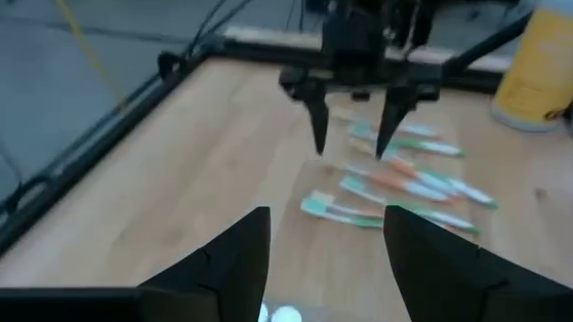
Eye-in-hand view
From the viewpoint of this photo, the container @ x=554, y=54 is 466 mm away.
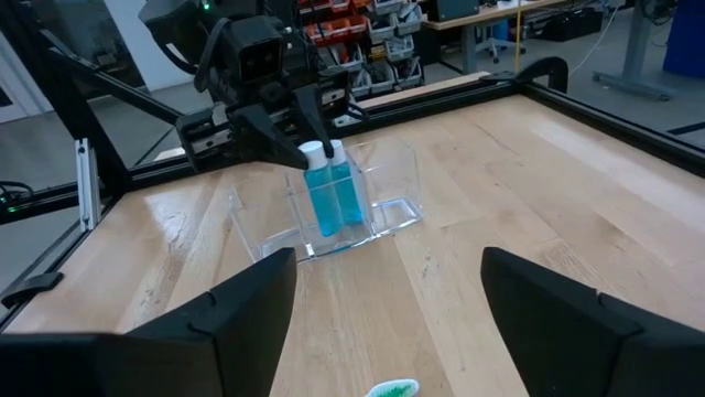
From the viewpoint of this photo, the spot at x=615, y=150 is 414 mm away.
